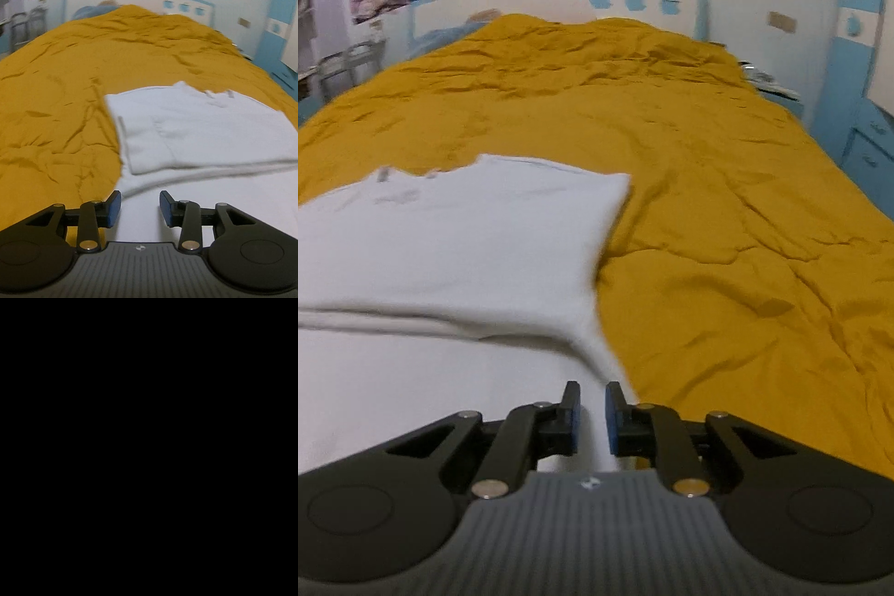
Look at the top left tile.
i need the depth for the point at (18, 110)
Report lengths in inches. A rough figure will do. Just the number.
11
For my depth test, please say which of the point at (13, 111) and the point at (69, 203) is the farther object.
point at (13, 111)
At what distance from the camera does the white garment at (209, 128) appear? Report lengths in inches. A rough figure will do. Just the number.
12
Is the camera closer to the point at (59, 144) than to the point at (252, 48)? (Y/N)
Y
How far is the mustard bedspread at (34, 114) from me, looking through this camera? Report lengths in inches. A rough figure will do. Just the number.
11
nearer the camera? the point at (100, 134) or the point at (177, 86)
point at (100, 134)
